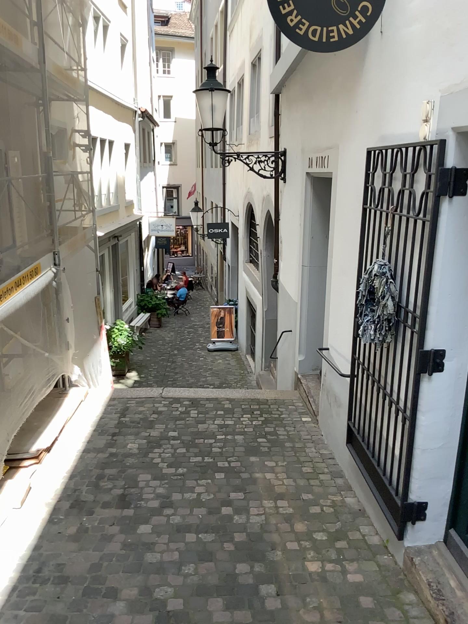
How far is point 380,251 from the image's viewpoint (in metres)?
3.04

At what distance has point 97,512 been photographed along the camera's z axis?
3.44 m

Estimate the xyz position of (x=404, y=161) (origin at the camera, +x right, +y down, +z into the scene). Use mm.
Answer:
(888, -782, 2725)

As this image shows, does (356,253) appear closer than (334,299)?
Yes

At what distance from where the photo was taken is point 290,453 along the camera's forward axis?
4406mm

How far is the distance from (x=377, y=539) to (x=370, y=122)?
256 cm

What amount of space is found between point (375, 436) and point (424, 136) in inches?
69.1

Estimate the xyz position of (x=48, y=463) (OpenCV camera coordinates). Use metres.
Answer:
(-1.49, 1.22, 4.16)

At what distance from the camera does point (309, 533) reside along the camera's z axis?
3.19 meters

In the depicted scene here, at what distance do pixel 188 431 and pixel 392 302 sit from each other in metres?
2.79

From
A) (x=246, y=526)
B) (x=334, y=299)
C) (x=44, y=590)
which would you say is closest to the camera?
(x=44, y=590)

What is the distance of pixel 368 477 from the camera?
3.49 meters

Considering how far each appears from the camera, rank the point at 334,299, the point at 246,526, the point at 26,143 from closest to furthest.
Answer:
the point at 246,526 < the point at 334,299 < the point at 26,143

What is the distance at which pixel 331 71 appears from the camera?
4168 millimetres

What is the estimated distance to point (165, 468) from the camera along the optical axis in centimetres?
412

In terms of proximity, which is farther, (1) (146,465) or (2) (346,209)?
(1) (146,465)

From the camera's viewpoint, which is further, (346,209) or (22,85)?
(22,85)

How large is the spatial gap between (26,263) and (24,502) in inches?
79.4

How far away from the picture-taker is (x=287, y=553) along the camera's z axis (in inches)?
118

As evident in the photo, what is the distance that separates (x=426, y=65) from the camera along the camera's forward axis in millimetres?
2463

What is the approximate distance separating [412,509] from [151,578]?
1.44 m

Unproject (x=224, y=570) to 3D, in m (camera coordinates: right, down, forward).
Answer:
(-0.06, 1.41, 2.83)

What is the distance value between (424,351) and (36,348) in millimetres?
3366
